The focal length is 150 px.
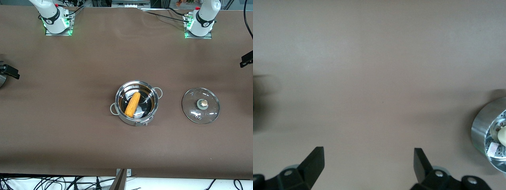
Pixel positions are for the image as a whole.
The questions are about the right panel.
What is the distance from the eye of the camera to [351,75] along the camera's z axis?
1.677 feet

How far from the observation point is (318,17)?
0.478m

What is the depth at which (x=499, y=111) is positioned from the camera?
461mm

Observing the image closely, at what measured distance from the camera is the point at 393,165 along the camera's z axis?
574 mm

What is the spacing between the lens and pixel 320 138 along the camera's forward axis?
1.837ft

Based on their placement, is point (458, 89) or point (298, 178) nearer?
point (298, 178)

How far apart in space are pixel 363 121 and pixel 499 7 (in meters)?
0.559

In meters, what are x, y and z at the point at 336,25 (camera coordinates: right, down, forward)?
(-0.140, -0.221, 0.482)

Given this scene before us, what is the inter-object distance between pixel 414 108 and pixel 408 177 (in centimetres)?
27.5

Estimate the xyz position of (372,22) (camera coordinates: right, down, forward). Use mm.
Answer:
(-25, -228, 477)

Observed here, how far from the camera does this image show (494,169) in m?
0.566

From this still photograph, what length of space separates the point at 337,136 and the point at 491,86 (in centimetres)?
55.9

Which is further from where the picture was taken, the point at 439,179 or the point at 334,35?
the point at 334,35

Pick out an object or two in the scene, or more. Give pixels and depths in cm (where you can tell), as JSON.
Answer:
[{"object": "steamer pot", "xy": [490, 135]}, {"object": "tabletop", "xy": [379, 79], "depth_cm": 51.1}]

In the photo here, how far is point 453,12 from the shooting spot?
46.6 cm

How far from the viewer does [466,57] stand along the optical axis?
49.1cm

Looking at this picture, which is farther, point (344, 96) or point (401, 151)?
point (401, 151)

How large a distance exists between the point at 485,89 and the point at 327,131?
1.857ft
